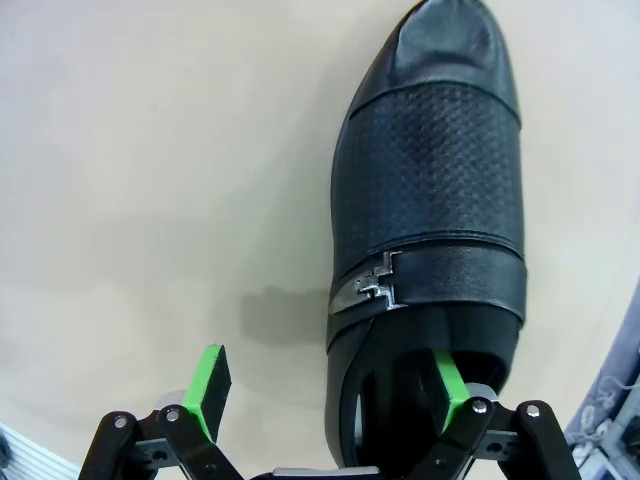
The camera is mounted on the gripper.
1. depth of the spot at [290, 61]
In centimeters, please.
It's roughly 18.1 cm from the lens.
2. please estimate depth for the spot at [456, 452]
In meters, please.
Roughly 0.074 m from the viewpoint.
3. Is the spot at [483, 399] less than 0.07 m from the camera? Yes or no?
No
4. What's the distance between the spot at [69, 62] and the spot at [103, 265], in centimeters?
I'd say 13.9 cm.
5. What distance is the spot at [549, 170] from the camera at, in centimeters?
About 19.5 cm.
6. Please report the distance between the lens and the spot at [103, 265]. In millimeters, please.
Its depth is about 207 mm.
